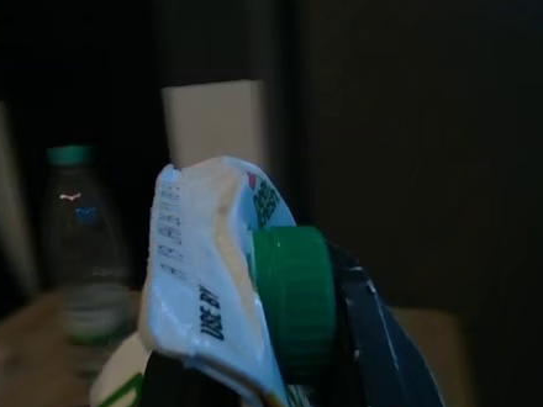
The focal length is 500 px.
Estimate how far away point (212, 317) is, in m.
0.066
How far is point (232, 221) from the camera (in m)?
0.084
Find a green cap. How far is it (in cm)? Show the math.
Location: (291, 297)
Edge pixels: (289, 228), (304, 382)
Size in the image = sqrt((304 - 289)^2 + (382 - 228)^2) = 155 px
Real size: about 2.4 cm
Distance from the camera = focal length * real size / size in the image = 500 * 2.4 / 155 = 7.7 cm
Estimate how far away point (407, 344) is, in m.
0.068
